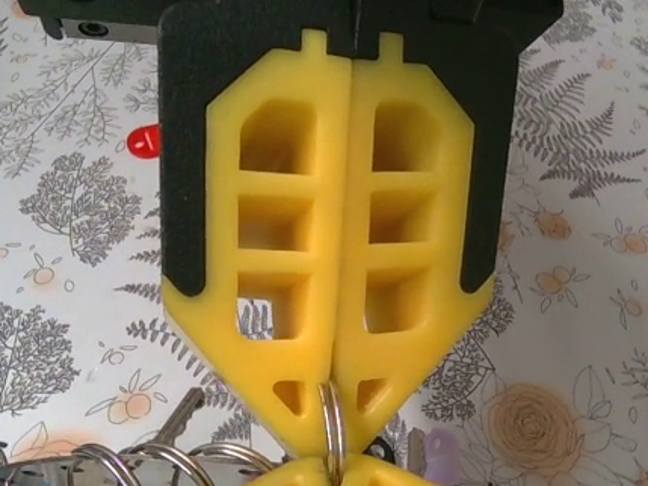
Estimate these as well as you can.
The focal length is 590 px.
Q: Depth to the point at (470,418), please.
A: Maybe 24.7 centimetres.
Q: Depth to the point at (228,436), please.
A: Maybe 23.4 centimetres.
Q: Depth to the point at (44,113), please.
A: Maybe 33.5 centimetres.
